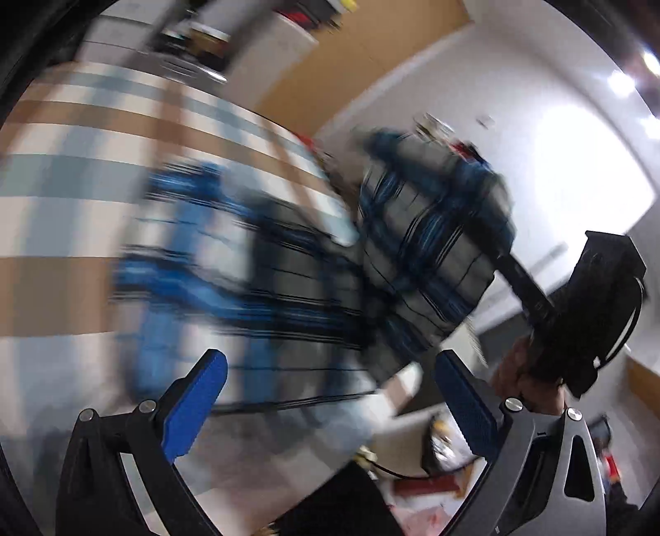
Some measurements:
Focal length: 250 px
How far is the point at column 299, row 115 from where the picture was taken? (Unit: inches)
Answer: 70.6 inches.
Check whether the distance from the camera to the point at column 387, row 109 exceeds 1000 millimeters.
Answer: Yes.
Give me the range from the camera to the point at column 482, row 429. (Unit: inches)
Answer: 2.5 inches.
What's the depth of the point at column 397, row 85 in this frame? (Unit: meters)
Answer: 1.690 meters.
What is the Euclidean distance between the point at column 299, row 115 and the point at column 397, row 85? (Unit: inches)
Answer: 35.5 inches.
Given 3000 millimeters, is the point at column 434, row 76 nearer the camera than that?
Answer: Yes.
